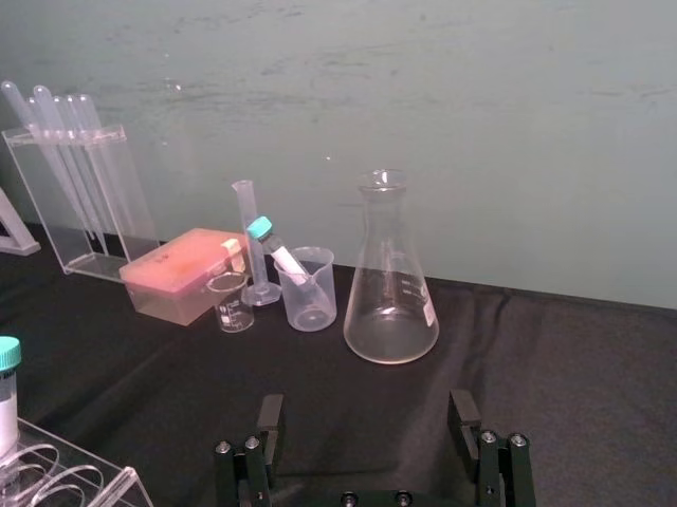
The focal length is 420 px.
**I'd like the distance from the camera to the surface at 190,181.
[A] 61 centimetres [B] 92 centimetres**
B

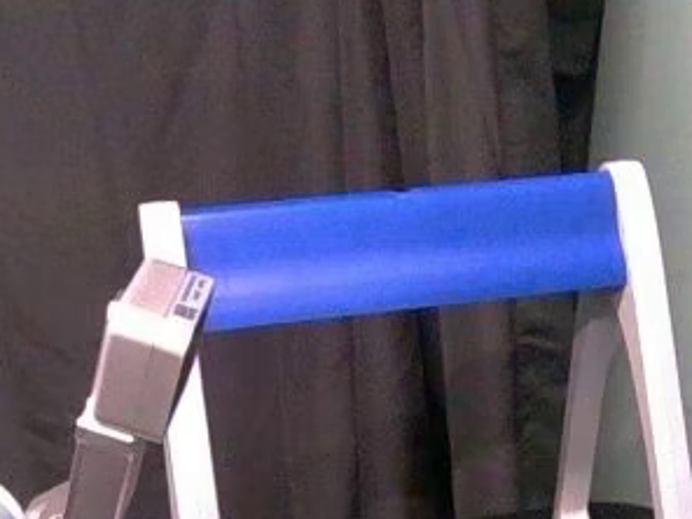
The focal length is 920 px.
**I'd like the distance from the camera to the surface at 580,274.
[A] 55 centimetres [B] 113 centimetres**
A

